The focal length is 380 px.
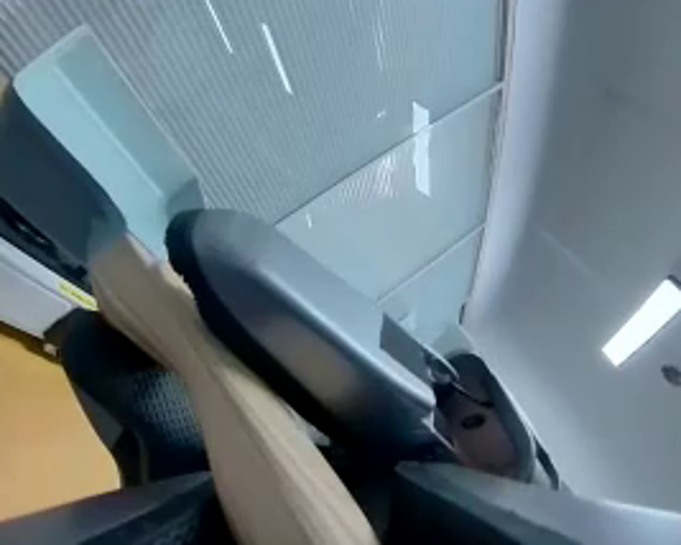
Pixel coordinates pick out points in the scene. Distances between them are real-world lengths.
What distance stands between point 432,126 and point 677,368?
253.4cm

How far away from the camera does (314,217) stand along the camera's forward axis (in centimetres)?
156.7

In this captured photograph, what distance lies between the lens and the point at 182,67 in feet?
2.956

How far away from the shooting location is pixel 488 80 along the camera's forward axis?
1.568 metres

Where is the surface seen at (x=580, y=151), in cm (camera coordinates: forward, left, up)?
(246.3, -172.1, 88.3)

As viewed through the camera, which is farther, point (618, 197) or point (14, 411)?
point (618, 197)

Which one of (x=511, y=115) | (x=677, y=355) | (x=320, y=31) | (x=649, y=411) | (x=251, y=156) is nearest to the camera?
(x=320, y=31)

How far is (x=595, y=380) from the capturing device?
3186mm

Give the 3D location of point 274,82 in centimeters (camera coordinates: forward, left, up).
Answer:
(107.6, 19.5, 56.8)

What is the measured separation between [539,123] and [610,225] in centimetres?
113.2

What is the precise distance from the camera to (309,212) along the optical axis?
1.532m

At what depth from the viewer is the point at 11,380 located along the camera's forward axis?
0.267 meters

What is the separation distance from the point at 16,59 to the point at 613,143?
3.009 meters

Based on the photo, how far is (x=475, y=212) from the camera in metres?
2.302

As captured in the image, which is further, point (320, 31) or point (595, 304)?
point (595, 304)

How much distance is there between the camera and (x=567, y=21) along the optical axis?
1.545 m

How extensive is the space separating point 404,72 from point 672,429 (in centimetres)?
341.5

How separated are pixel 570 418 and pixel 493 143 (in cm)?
310.4

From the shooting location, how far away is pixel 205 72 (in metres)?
0.944

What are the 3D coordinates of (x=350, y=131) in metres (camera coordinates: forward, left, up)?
(1.363, -0.038, 0.519)

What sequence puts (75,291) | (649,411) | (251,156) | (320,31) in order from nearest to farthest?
(75,291) < (320,31) < (251,156) < (649,411)

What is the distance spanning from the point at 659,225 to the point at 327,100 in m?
2.417

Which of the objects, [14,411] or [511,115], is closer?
[14,411]
